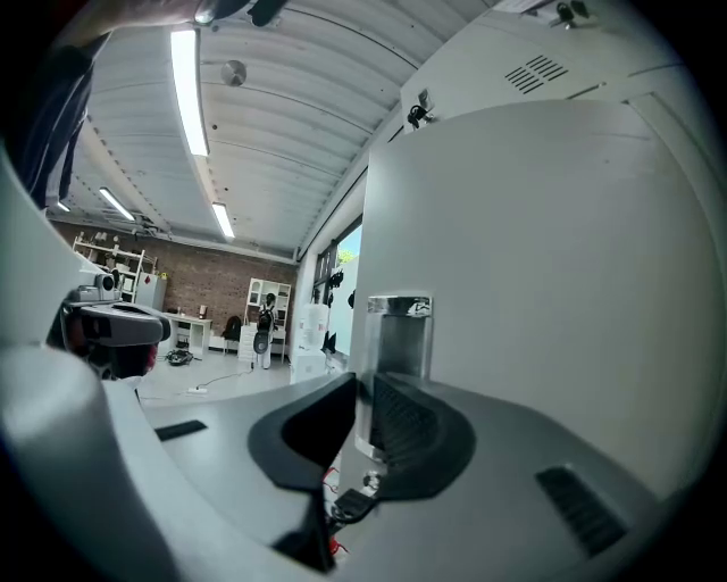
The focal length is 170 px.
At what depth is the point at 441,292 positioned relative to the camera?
106mm

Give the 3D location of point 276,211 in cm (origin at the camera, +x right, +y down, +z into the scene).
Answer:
(-151.1, -134.7, 269.1)

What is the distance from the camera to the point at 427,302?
106mm

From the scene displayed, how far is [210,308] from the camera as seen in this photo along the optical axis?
3201 mm

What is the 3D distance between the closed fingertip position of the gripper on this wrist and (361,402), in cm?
2.6

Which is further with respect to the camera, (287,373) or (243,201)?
(287,373)

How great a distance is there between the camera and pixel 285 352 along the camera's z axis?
13.015ft

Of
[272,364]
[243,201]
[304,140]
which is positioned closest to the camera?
[304,140]

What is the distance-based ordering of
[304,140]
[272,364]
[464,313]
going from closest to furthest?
[464,313] < [304,140] < [272,364]

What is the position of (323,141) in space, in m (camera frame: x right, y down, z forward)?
(-0.402, -1.509, 1.419)

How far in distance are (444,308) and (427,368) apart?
41mm

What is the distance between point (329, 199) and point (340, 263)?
0.980 metres

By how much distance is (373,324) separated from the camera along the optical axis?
4.26 inches

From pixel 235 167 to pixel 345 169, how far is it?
1.440m

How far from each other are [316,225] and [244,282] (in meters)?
2.392

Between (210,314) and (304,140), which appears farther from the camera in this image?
(210,314)

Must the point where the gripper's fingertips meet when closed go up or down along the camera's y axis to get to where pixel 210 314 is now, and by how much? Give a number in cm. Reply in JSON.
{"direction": "down", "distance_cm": 55.0}

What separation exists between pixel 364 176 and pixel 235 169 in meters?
1.714

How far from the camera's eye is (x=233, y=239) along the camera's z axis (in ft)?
11.539

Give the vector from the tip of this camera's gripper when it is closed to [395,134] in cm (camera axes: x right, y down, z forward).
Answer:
(28.7, -133.8, 102.8)

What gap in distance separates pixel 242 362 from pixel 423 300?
4.140 metres

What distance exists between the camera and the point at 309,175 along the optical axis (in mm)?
1901

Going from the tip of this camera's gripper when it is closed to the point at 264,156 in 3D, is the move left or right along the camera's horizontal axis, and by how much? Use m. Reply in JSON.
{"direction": "left", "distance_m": 1.130}

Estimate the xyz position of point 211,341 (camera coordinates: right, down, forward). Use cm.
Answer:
(-351.3, 124.4, 314.4)

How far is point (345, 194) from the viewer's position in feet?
6.537

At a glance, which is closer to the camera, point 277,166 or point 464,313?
point 464,313

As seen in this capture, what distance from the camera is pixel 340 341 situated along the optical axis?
221.7cm
